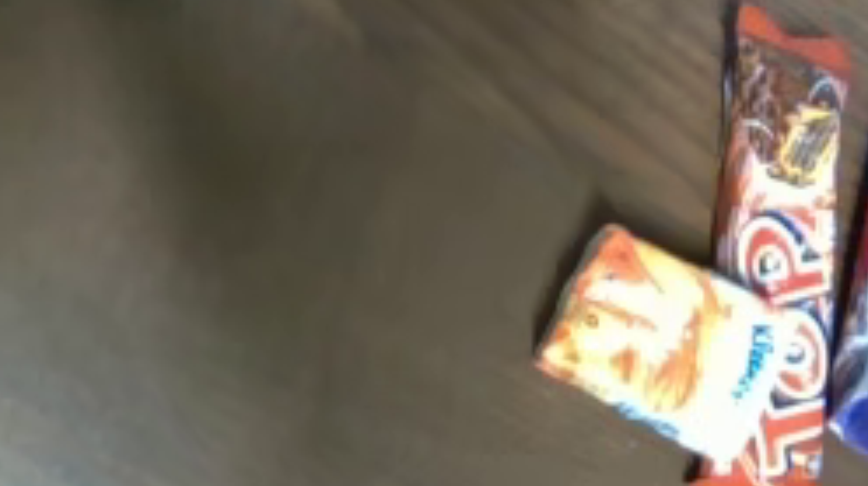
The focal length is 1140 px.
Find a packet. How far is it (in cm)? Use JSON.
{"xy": [782, 68], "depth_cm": 40.9}
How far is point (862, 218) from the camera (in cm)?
43.3
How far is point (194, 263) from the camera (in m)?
0.37
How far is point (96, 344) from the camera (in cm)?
35.6
